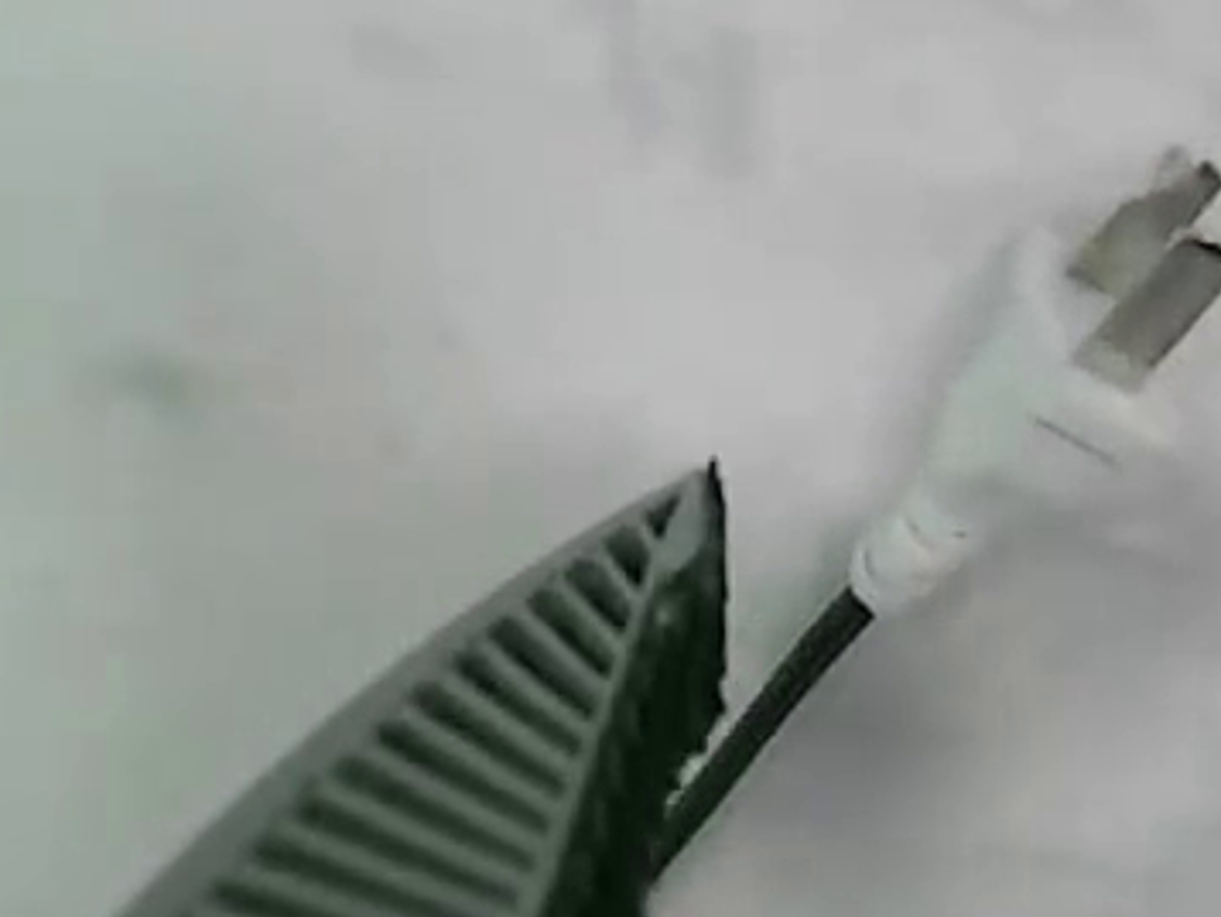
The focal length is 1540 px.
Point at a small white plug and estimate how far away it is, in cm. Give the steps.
Location: (1048, 422)
Edges: (973, 353), (1161, 451)
Apparent size = sqrt((1161 - 973)^2 + (451 - 353)^2) = 212 px
Actual size ≈ 2.2 cm
Depth = focal length * actual size / apparent size = 1540 * 2.2 / 212 = 16.0 cm
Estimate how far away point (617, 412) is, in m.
0.170
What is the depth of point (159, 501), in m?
0.188
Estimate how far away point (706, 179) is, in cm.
15.7
